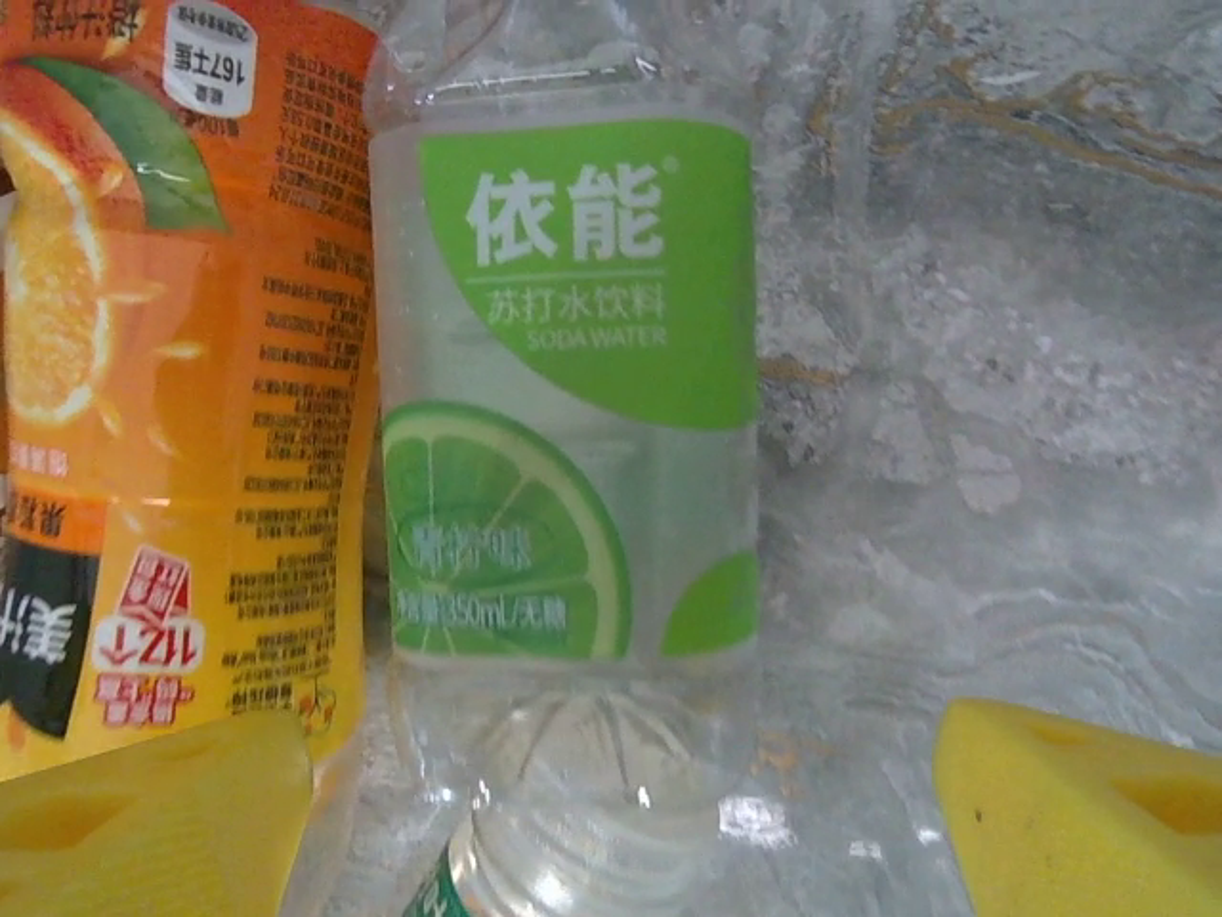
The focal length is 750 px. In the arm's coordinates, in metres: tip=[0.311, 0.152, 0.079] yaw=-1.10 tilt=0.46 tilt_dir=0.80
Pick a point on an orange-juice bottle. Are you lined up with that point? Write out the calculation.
Orange-juice bottle: pixel (182, 363)
Going straight down, the gripper lands at: (633, 712)
Error right in the picture: about -0.062 m
Error up in the picture: about 0.050 m
Picture right, in the arm's axes = (cos(yaw), sin(yaw)) = (cos(-1.10), sin(-1.10)) = (0.454, -0.891)
Picture up, in the arm's axes = (-sin(yaw), cos(yaw)) = (0.891, 0.454)
Move = error right * picture right + error up * picture up = -0.062 * (0.454, -0.891) + 0.050 * (0.891, 0.454) = (0.016, 0.078) m
New position = tip + move = (0.311, 0.152) + (0.016, 0.078) = (0.327, 0.230) m
Distance to move = sqrt(0.016^2 + 0.078^2) = 0.080 m
Lined up (within 0.02 m)? 0.080 >= 0.02, so no
